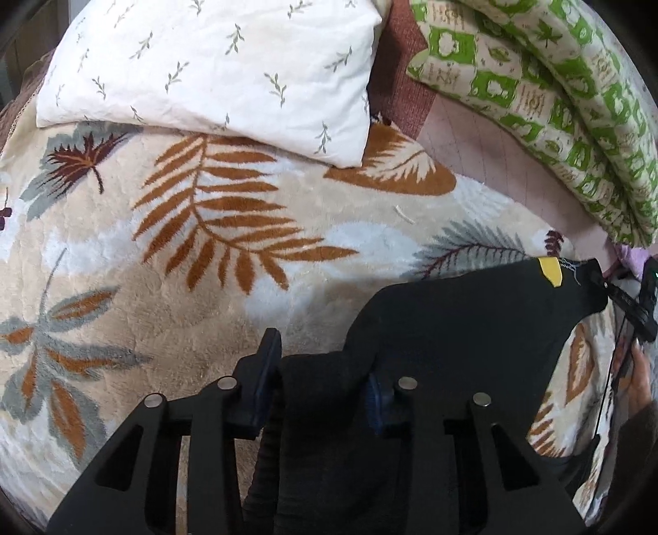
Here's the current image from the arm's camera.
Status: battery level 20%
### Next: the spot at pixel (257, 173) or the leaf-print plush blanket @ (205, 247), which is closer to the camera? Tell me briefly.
The leaf-print plush blanket @ (205, 247) is closer to the camera.

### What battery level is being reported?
The reported battery level is 20%.

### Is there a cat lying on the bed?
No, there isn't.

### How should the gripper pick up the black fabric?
Pinch a fold gently and lift slowly.

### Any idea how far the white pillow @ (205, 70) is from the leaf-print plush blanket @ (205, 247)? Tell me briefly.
Roughly 13.0 cm in a straight line.

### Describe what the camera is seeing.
A plush beige blanket with brown and grey leaf patterns is spread out, with a white sprig-print pillow and a green and white patterned fabric at the top. A piece of black fabric lies near the black gripper jaws at the bottom. Part of a person's hand is visible at the right edge.

